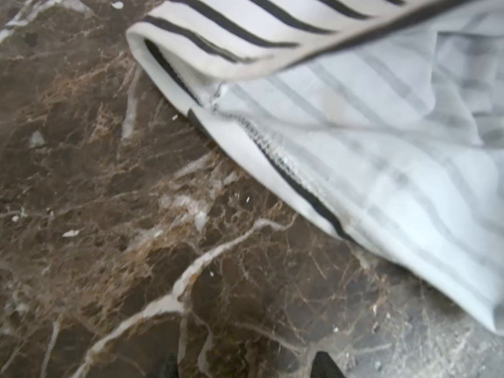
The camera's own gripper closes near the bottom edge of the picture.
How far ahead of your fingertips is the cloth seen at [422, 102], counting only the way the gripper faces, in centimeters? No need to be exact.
Close to 7 cm.
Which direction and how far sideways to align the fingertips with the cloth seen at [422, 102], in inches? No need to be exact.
About 3 in to the right, I think.
